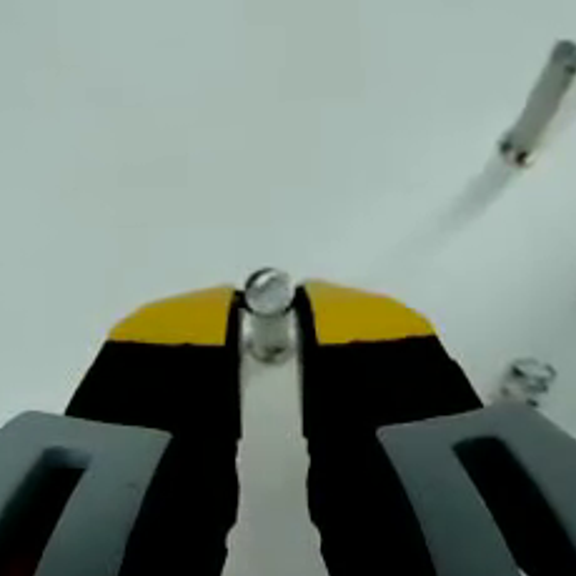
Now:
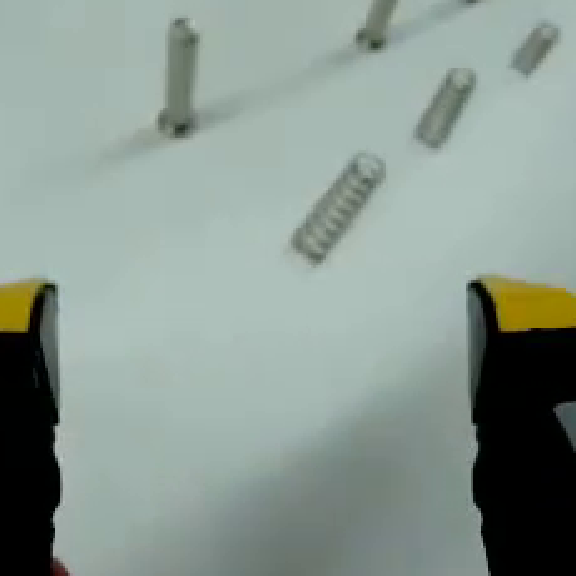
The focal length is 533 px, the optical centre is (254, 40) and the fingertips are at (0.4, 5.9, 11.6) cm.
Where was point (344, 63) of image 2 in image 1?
[483, 194]
